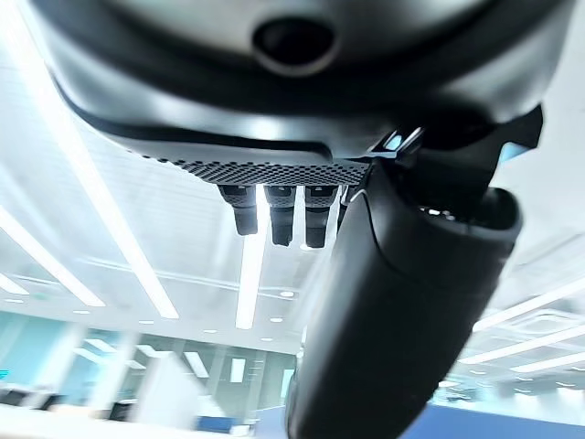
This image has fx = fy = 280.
Question: What's the 3D distance point (521,48) to point (366,228)?
Answer: roughly 3.8 cm

Question: From this vantage point, how far off is point (521,48)?
Answer: roughly 4.2 cm

Question: Camera-to-point (126,146) range?
Answer: roughly 6.2 cm

Question: Depth estimate for point (410,167), please.
Answer: roughly 5.7 cm

Question: Is point (202,152) less than 10 cm out from the lens? Reply YES or NO.
Answer: YES

Question: If I drew a straight line from point (202,152) to point (428,176), how long would it be?
Answer: roughly 5.1 cm

